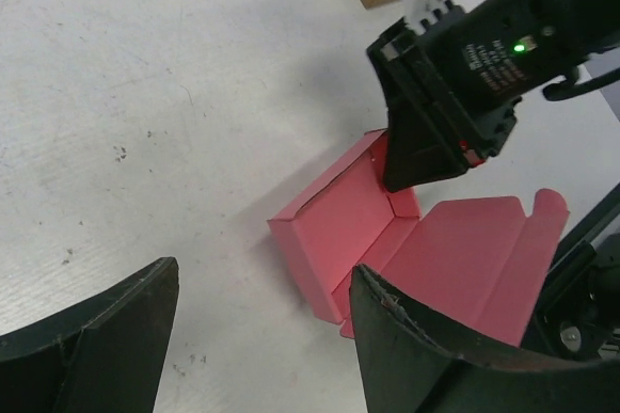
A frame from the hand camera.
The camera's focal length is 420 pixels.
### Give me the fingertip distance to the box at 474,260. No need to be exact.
7 inches

